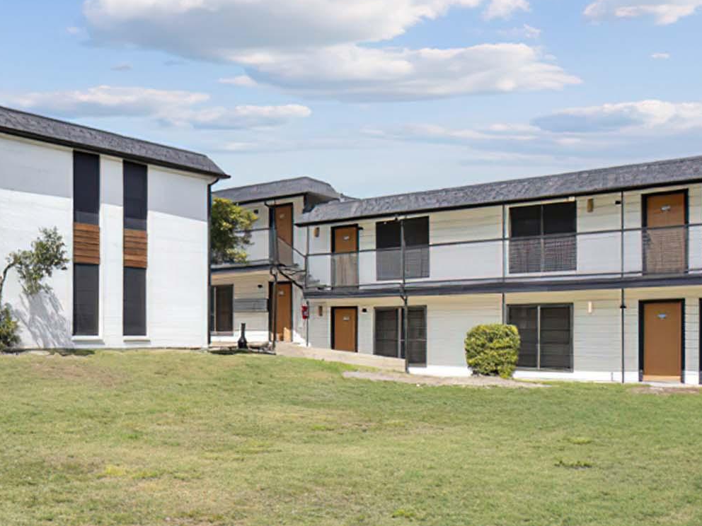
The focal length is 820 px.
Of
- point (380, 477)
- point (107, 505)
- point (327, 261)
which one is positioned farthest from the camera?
point (327, 261)

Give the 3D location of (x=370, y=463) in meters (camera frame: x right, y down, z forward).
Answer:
(0.19, 2.23, 8.94)

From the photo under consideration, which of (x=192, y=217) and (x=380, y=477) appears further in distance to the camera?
(x=192, y=217)

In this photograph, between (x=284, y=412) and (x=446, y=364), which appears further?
(x=446, y=364)

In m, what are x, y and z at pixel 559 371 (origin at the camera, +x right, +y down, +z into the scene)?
(5.84, 3.22, 24.44)

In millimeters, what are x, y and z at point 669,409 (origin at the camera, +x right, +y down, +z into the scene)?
(5535, 2679, 15304)

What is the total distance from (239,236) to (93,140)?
9047mm

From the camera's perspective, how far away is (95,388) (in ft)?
46.8

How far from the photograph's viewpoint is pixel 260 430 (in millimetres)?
11387

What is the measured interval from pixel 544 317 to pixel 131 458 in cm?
1829

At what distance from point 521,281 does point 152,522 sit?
1880cm

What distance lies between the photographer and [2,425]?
32.7 feet

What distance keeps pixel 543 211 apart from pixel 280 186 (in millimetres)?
10101

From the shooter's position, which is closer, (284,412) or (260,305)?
(284,412)

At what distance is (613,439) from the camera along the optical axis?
11.5 metres

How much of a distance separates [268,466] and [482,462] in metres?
2.44

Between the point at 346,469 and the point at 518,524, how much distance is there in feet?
8.23

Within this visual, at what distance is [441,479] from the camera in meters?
8.11

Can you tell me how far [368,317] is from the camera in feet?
92.4

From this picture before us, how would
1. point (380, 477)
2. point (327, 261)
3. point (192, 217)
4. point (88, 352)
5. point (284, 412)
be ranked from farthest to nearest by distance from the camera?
1. point (327, 261)
2. point (192, 217)
3. point (88, 352)
4. point (284, 412)
5. point (380, 477)

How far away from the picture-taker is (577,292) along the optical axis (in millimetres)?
24005

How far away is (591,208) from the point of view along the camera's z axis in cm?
2472

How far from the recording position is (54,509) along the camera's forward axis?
6237 mm
